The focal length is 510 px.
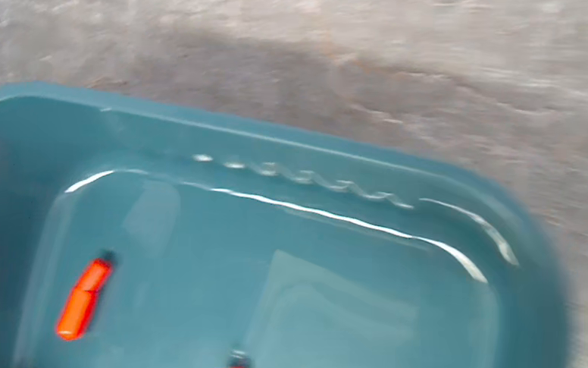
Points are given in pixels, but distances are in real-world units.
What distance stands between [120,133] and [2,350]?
0.381ft

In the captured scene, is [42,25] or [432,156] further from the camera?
[42,25]

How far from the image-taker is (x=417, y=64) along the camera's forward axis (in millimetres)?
232

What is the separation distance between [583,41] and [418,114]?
0.073 metres

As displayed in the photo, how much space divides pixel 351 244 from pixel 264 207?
0.044m

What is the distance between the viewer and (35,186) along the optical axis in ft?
0.816

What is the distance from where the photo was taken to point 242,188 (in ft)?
0.783

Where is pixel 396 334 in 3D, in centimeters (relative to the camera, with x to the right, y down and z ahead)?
(4.4, 6.0, 20.9)

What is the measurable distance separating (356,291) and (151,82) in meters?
0.141

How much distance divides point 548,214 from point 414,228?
0.055m

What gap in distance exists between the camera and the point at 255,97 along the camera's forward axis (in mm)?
249

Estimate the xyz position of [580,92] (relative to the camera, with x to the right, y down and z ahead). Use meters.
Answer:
(0.121, -0.035, 0.212)

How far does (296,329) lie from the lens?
22.0cm

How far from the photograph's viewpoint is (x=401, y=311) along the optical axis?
0.210 m

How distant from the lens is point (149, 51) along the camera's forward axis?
10.58 inches

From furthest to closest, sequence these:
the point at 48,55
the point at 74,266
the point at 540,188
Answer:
the point at 48,55 → the point at 74,266 → the point at 540,188

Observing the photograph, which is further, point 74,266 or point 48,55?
point 48,55

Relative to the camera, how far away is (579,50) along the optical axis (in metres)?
0.215

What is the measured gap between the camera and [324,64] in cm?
24.3

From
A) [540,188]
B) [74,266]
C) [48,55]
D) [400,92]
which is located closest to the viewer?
[540,188]

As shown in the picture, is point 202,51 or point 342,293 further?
point 202,51

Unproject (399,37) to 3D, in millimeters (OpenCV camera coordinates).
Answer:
(49, -60, 236)

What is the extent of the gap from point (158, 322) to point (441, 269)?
131mm
